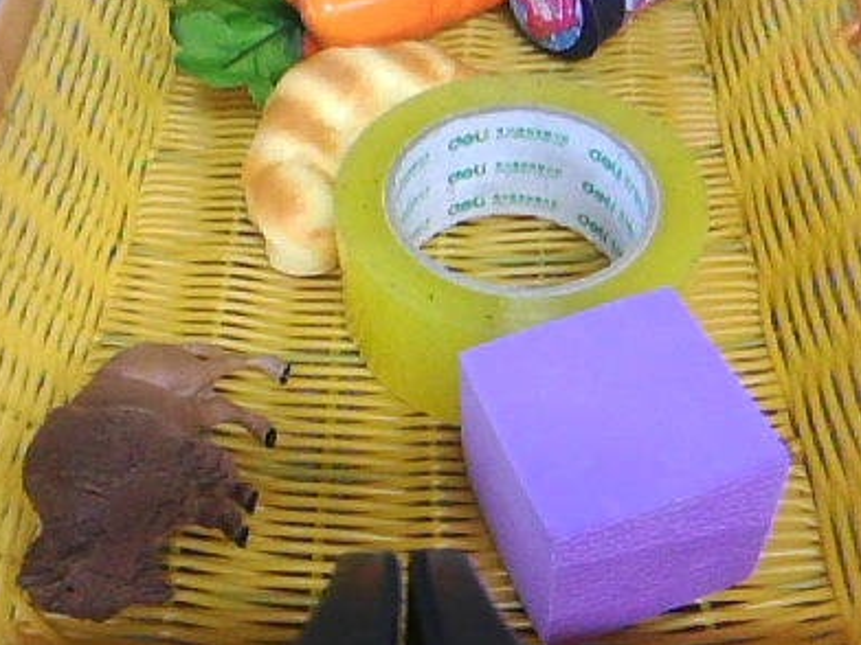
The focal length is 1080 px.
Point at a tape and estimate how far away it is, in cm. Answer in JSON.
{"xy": [548, 148], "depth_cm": 35.2}
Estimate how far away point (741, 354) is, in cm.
34.3
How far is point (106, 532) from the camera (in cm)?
27.4
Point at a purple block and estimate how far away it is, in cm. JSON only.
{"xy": [624, 466], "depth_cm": 24.6}
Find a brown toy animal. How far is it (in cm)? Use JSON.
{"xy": [124, 468], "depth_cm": 27.7}
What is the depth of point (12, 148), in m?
0.32
